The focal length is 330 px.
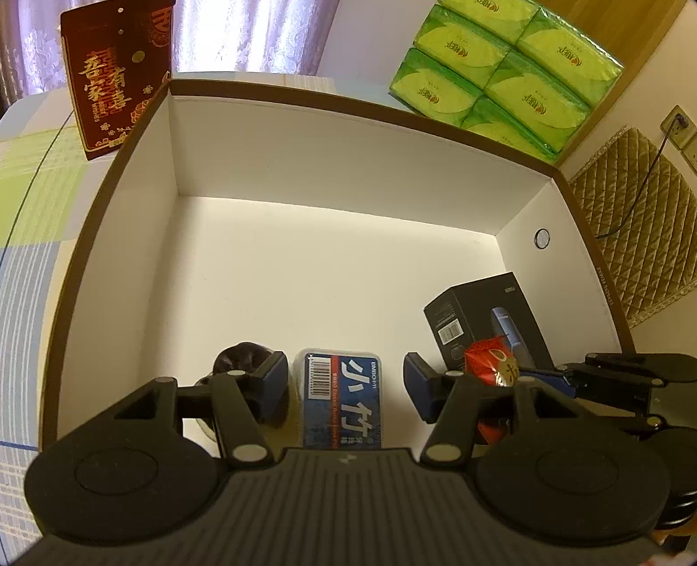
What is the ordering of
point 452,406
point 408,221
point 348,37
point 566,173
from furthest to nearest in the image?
point 348,37
point 566,173
point 408,221
point 452,406

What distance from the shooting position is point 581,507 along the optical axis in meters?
0.037

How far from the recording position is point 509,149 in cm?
23.8

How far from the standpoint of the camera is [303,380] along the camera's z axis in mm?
190

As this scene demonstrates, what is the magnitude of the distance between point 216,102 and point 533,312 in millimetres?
327

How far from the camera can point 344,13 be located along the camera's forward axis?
83.7cm

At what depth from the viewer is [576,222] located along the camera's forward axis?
0.785ft

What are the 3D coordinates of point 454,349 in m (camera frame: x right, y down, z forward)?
(0.082, 0.052, 0.244)

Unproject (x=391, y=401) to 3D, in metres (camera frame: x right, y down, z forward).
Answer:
(0.031, 0.086, 0.227)

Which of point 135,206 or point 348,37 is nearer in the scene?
point 135,206

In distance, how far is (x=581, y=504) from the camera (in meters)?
0.037

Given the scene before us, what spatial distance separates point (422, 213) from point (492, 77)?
24.1 centimetres

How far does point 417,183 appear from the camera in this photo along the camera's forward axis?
10.66 inches

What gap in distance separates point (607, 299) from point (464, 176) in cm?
16.3

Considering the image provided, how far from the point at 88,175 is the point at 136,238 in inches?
6.52

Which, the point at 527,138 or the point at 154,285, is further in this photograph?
the point at 527,138

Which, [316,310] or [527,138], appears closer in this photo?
[316,310]

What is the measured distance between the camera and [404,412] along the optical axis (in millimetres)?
226

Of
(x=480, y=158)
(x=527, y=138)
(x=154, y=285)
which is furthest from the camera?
(x=527, y=138)

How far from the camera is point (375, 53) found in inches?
28.97

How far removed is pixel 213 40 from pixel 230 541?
1353 mm

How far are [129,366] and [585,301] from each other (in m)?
0.339

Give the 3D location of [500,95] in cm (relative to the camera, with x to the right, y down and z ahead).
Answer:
(20.2, -24.7, 35.1)
